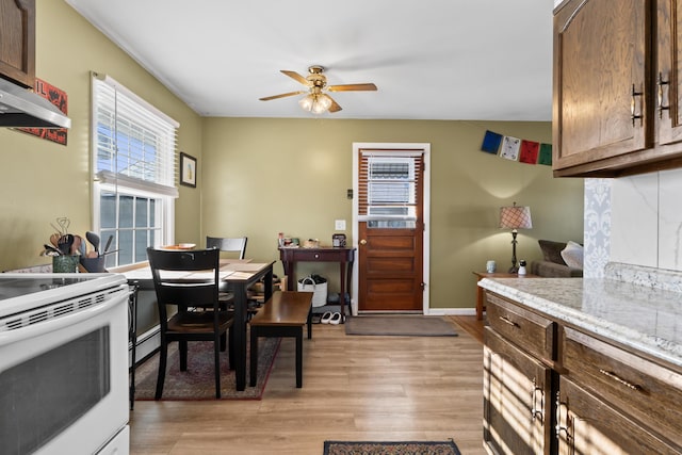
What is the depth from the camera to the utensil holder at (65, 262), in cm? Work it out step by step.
Opposite edges: (52, 263), (78, 263)
Actual size across the line of sight ≈ 12.8 cm
Size in pixels = 78 − 52 = 26 px
Focal length ≈ 340 px
Distance = focal length × actual size ÷ size in pixels = 340 × 12.8 ÷ 26 = 167.4 cm
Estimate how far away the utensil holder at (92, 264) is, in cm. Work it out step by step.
Opposite edges: (79, 263), (104, 263)
Actual size across the line of sight ≈ 13.9 cm
Size in pixels = 104 − 79 = 25 px
Distance = focal length × actual size ÷ size in pixels = 340 × 13.9 ÷ 25 = 189.0 cm
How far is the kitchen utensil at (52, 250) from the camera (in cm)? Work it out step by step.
Opposite edges: (43, 251), (63, 253)
Actual size across the line of sight ≈ 10.1 cm
Size in pixels = √((63 − 43)² + (253 − 251)²) = 20 px
Distance = focal length × actual size ÷ size in pixels = 340 × 10.1 ÷ 20 = 171.7 cm
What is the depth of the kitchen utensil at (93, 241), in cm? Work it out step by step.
Opposite edges: (86, 231), (100, 253)
Actual size across the line of sight ≈ 14.8 cm
Size in pixels = √((100 − 86)² + (253 − 231)²) = 26 px
Distance = focal length × actual size ÷ size in pixels = 340 × 14.8 ÷ 26 = 193.5 cm
